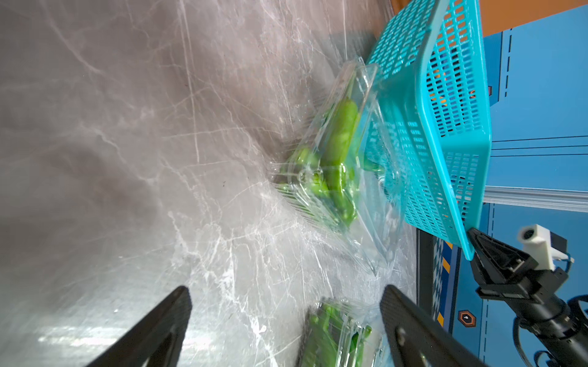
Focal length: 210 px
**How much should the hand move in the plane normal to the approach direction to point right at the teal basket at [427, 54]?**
Right by 13.2 centimeters and up by 10.0 centimeters.

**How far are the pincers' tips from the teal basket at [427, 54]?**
23.2 centimeters.

